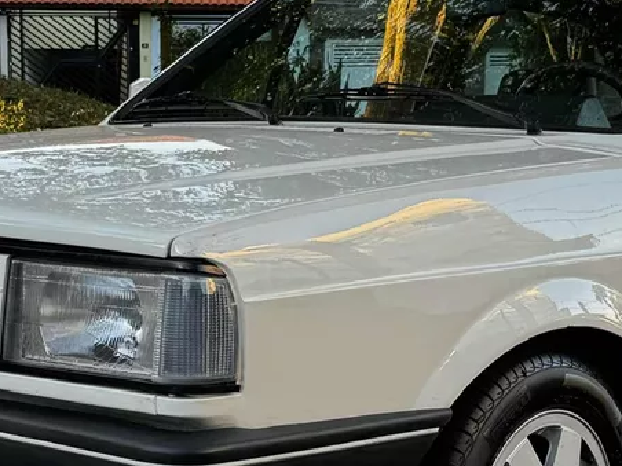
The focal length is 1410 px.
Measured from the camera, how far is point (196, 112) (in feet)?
12.1

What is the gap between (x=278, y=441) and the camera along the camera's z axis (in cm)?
222

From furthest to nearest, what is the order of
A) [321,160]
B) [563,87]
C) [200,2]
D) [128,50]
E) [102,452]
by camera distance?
[200,2], [128,50], [563,87], [321,160], [102,452]

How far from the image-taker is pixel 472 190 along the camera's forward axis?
2.58 m

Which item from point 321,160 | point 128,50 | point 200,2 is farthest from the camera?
point 200,2

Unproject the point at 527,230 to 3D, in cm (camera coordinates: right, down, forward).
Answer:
(40, -1, 260)

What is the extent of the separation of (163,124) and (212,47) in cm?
49

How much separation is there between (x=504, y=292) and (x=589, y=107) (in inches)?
32.0

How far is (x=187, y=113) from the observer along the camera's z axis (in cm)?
371

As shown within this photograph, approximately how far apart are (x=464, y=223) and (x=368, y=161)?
1.08 feet

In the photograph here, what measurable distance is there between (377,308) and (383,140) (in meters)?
0.82

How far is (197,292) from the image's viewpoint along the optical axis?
7.13 ft

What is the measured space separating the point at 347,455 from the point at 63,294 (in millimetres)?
525

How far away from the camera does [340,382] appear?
230cm

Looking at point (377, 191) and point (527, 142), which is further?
point (527, 142)

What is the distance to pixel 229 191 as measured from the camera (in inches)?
95.8

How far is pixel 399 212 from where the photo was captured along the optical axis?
2431mm

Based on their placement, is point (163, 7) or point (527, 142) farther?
point (163, 7)

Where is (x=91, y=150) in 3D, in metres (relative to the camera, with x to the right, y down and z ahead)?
(-0.47, -0.18, 3.05)

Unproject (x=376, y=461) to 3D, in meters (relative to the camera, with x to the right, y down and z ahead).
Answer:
(0.11, 0.38, 2.34)

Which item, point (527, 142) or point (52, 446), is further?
point (527, 142)

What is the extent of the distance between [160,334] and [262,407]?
0.20m

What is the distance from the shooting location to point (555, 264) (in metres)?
2.62
